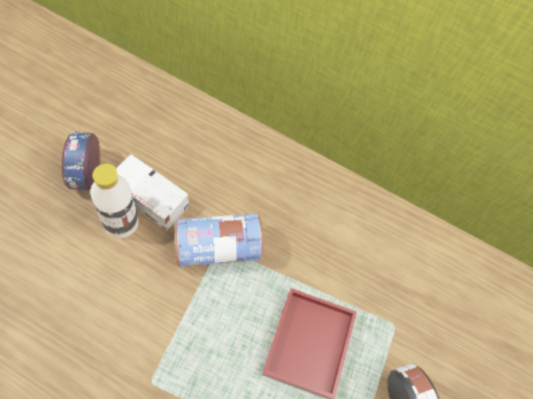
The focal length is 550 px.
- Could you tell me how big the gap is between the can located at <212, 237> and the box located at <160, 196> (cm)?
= 1.3
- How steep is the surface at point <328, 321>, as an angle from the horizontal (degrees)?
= 0
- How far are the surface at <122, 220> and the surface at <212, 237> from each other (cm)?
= 12.7
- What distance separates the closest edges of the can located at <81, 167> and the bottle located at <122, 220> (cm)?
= 3.3
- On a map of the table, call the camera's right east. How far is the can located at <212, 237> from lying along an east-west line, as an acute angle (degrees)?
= 7
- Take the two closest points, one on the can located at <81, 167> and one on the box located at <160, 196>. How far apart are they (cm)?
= 2.3
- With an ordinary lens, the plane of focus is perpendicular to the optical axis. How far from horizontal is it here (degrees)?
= 27
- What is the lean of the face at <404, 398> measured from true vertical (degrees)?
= 1
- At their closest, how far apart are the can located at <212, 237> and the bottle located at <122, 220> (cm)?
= 5.7
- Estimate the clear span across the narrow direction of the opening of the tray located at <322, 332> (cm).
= 8.9
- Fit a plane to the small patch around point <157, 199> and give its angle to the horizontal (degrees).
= 0
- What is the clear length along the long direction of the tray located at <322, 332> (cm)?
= 11.1
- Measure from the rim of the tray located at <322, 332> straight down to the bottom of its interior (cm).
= 1.6
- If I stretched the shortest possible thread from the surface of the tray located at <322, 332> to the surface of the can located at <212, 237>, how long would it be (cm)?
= 5.8
